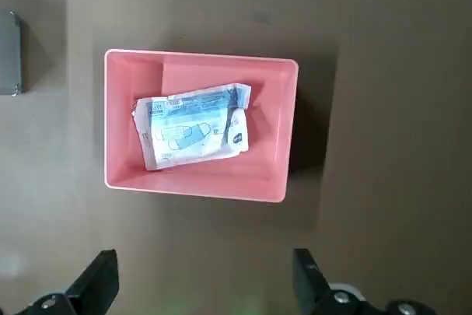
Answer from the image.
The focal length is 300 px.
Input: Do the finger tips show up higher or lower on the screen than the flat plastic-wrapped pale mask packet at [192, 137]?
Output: lower
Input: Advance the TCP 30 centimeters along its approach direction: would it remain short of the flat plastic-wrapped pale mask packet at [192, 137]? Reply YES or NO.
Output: YES
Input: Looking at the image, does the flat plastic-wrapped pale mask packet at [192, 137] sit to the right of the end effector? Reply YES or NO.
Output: NO
